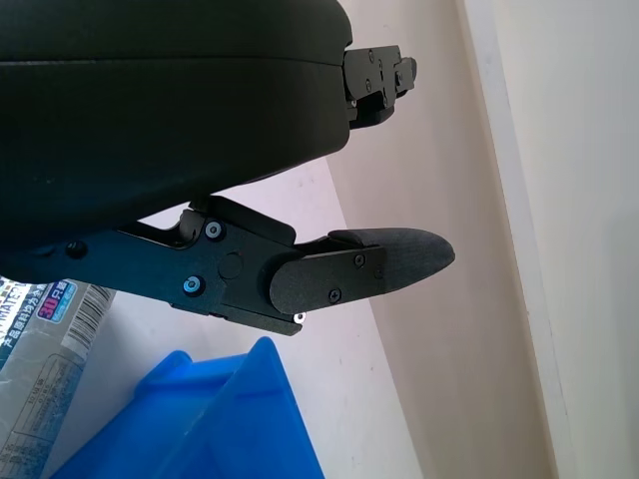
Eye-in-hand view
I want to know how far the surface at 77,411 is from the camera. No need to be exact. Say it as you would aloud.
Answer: eighteen centimetres
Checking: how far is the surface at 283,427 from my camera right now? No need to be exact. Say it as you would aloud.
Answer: twenty-three centimetres
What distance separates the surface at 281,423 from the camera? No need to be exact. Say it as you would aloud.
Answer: twenty-three centimetres
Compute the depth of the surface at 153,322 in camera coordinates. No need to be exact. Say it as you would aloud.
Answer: twenty-three centimetres
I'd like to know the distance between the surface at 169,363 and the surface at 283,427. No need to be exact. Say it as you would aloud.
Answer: eight centimetres
